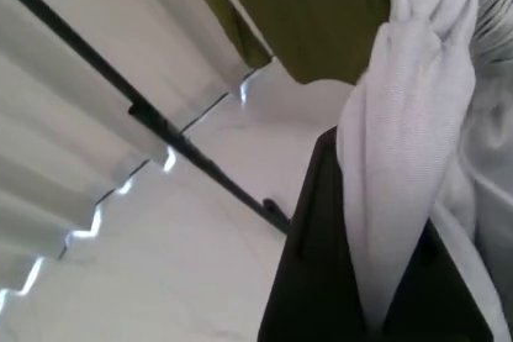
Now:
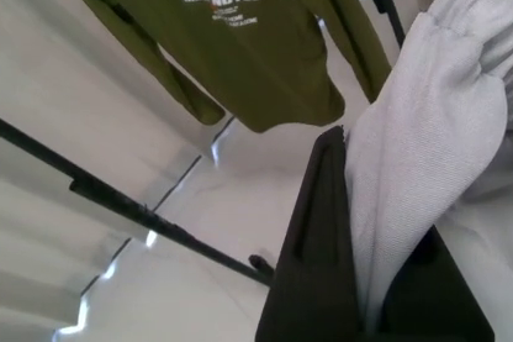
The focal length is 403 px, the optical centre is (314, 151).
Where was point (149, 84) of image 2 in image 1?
[192, 13]
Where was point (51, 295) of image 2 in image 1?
[69, 199]
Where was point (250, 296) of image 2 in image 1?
[261, 238]
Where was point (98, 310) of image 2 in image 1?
[111, 221]
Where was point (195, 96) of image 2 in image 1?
[248, 39]
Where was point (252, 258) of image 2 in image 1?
[266, 202]
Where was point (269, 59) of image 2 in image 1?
[331, 18]
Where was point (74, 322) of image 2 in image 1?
[88, 228]
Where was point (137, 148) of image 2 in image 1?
[169, 75]
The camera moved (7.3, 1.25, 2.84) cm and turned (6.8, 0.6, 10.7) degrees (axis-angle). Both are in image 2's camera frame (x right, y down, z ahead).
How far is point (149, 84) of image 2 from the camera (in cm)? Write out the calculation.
In image 1: (192, 13)
Lens distortion: small
With the camera's turn undone = (192, 13) rotated by (-6.8, -0.6, -10.7) degrees = (172, 88)
Shift in x = 172 − 149 = 23 px
Pixels from centre = 172 − 314 = -142 px
Depth = (focal length × move right − pixels from centre × move ahead) ÷ shift = (403 × 7.3 − (-142) × 2.84) ÷ 23 = (2941.9 − (-403.28)) ÷ 23 = 3345.18 ÷ 23 = 145.4 cm
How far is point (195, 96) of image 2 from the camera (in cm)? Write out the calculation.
In image 1: (248, 39)
Lens distortion: small
With the camera's turn undone = (248, 39) rotated by (-6.8, -0.6, -10.7) degrees = (230, 103)
Shift in x = 230 − 195 = 35 px
Pixels from centre = 230 − 314 = -84 px
Depth = (focal length × move right − pixels from centre × move ahead) ÷ shift = (403 × 7.3 − (-84) × 2.84) ÷ 35 = (2941.9 − (-238.56)) ÷ 35 = 3180.46 ÷ 35 = 90.9 cm
